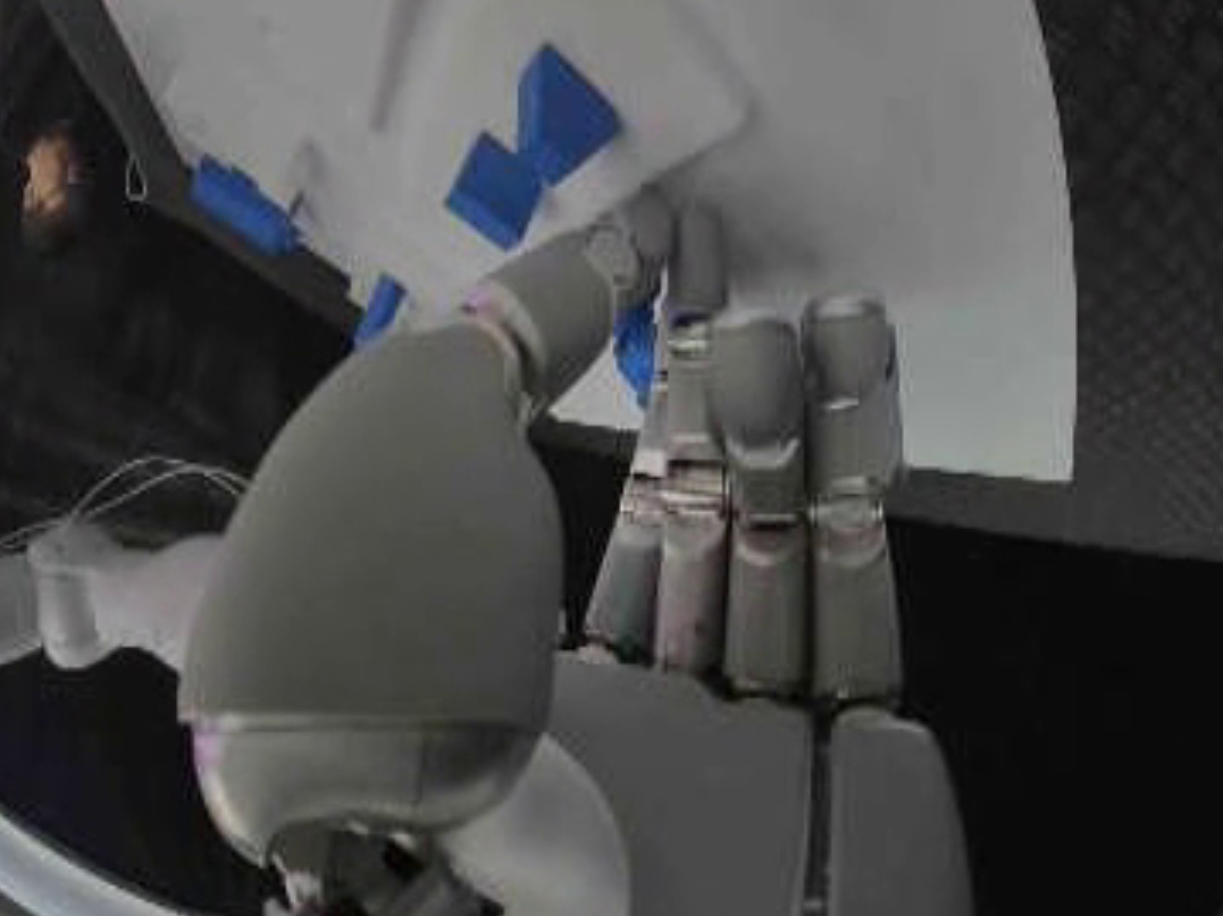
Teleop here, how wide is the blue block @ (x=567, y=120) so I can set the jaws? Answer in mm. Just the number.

18

